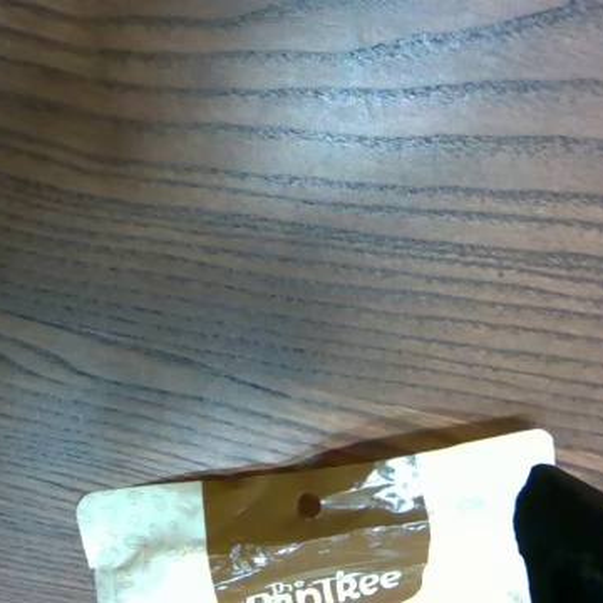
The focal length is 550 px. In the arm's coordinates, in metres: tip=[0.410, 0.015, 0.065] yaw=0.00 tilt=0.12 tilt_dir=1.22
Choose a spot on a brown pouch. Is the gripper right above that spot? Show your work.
Brown pouch: pixel (386, 530)
Where the gripper would land: (213, 335)
Gap right in the picture ≈ 0.054 m
Gap up in the picture ≈ -0.061 m
Picture right, in the arm's axes = (cos(yaw), sin(yaw)) = (cos(0.00), sin(0.00)) = (1.000, 0.000)
Picture up, in the arm's axes = (-sin(yaw), cos(yaw)) = (0.000, 1.000)
Move = gap right × picture right + gap up × picture up = 0.054 × (1.000, 0.000) + (-0.061) × (0.000, 1.000) = (0.054, -0.061) m
Goal = tip + move = (0.410, 0.015) + (0.054, -0.061) = (0.464, -0.046) m
Distance to move = √(0.054² + (-0.061)²) = 0.081 m
Lined up (within 0.02 m)? 0.081 ≥ 0.02, so no
